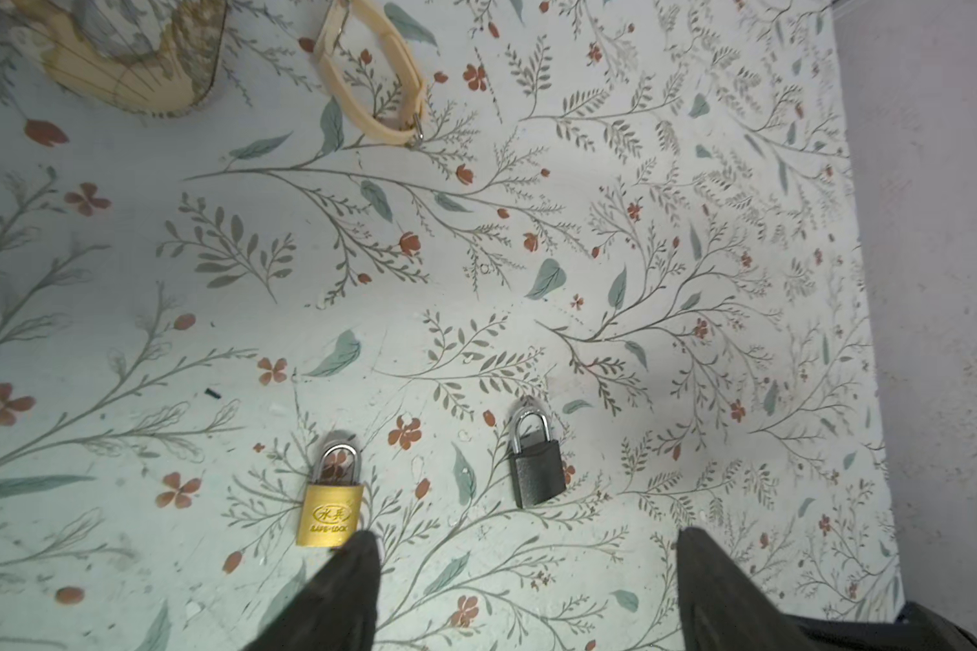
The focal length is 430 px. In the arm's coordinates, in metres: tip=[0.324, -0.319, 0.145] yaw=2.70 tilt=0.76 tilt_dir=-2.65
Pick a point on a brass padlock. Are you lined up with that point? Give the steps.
Brass padlock: pixel (329, 515)
Going straight down, the gripper lands at: (385, 447)
Gap right in the picture ≈ -0.026 m
Gap up in the picture ≈ -0.023 m
Picture right, in the arm's axes = (cos(yaw), sin(yaw)) = (cos(2.70), sin(2.70)) = (-0.904, 0.427)
Picture up, in the arm's axes = (-sin(yaw), cos(yaw)) = (-0.427, -0.904)
Move = gap right · picture right + gap up · picture up = -0.026 · (-0.904, 0.427) + (-0.023) · (-0.427, -0.904) = (0.033, 0.010) m
Target = tip + move = (0.324, -0.319) + (0.033, 0.010) = (0.357, -0.309) m
Distance to move = √(0.033² + 0.010²) = 0.034 m
Lined up (within 0.02 m)? 0.034 ≥ 0.02, so no
